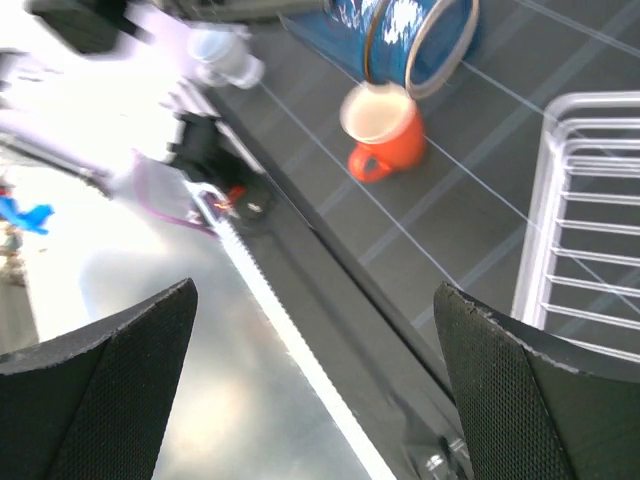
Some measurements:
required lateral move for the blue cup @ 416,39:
Right
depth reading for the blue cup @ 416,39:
16.2 centimetres
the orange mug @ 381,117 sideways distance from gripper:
Right 7.7 centimetres
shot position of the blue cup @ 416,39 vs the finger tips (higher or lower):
Higher
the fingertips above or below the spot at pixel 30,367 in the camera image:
Above
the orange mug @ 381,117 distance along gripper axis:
35.7 centimetres
